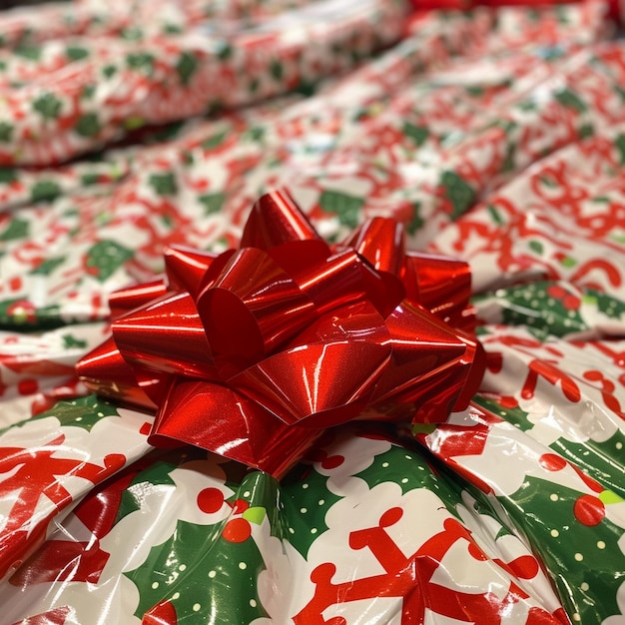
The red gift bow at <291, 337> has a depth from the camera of twenty-eight centimetres.
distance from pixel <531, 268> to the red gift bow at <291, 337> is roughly eleven centimetres
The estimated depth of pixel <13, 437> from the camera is twenty-nine centimetres.
